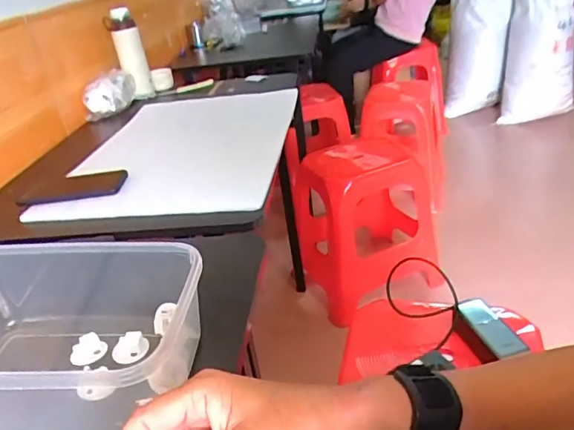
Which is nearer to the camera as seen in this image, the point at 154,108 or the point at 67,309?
the point at 67,309

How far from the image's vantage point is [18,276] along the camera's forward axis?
19.14 inches

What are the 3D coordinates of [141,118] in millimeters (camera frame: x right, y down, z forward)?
(-348, -232, 1170)

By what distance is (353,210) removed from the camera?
1.51 meters

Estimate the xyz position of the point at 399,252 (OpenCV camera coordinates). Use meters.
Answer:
(0.348, 0.116, 1.515)

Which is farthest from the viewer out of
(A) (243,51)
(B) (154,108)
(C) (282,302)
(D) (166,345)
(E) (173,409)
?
(C) (282,302)

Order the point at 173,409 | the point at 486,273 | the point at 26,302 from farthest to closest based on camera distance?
the point at 486,273
the point at 26,302
the point at 173,409

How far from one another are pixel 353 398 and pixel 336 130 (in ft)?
7.38

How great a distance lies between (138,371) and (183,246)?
0.14 m

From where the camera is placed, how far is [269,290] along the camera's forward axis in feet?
5.39

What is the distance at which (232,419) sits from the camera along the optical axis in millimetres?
264

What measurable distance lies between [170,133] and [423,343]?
30.95 inches

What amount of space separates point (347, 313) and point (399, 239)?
477mm

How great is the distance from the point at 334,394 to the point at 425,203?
1387 millimetres

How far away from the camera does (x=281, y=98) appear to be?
1.14m

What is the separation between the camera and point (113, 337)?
0.48 metres

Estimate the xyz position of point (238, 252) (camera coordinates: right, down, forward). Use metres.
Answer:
(-0.061, 0.048, 0.622)

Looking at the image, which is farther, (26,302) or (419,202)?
(419,202)

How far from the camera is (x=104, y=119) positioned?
1154mm

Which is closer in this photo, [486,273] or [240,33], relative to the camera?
[240,33]

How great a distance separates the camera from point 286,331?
1.61 meters

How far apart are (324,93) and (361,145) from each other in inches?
21.05

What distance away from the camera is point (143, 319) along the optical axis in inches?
19.23
